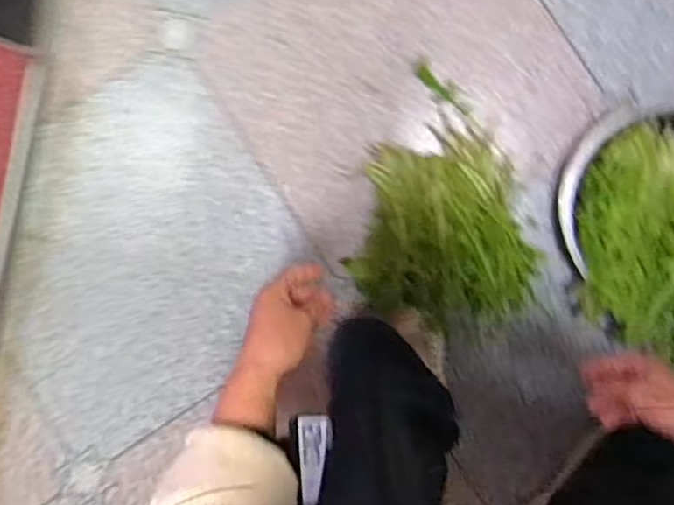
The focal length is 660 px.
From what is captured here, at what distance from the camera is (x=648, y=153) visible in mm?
1019

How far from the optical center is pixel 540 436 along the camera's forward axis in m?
1.146

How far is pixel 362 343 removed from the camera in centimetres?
88.6

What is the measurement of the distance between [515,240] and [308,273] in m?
0.523

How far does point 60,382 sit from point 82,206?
0.308 m

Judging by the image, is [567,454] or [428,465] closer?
[428,465]

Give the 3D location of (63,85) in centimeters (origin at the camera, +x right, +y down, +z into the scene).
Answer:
(-47.1, -29.3, 116.5)

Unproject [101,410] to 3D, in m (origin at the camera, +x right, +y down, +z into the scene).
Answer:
(-0.404, 0.268, 1.227)

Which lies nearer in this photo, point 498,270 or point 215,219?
point 498,270

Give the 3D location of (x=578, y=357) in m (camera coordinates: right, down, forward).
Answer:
(0.414, 0.177, 1.126)

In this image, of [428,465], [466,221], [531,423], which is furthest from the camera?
[531,423]

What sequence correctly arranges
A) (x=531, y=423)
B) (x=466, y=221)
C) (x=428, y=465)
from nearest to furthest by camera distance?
(x=428, y=465), (x=466, y=221), (x=531, y=423)

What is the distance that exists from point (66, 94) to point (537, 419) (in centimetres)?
98.5

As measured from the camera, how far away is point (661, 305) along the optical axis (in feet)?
3.260

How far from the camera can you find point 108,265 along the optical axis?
1204mm

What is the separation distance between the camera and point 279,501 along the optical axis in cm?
49.5

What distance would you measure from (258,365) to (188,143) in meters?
0.681

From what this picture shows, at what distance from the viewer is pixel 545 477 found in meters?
1.141

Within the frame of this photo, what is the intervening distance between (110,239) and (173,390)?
0.286 m

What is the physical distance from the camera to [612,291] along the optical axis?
39.46 inches

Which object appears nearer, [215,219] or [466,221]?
[466,221]

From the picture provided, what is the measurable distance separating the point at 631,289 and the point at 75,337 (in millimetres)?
936

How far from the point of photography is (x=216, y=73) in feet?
3.737
